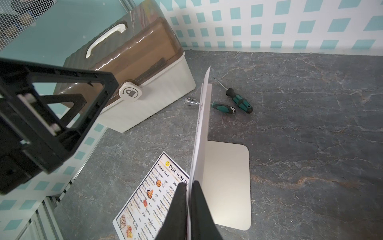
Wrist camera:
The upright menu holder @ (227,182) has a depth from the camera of 293 millimeters.
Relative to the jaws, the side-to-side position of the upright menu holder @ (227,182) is 85 millimeters right.
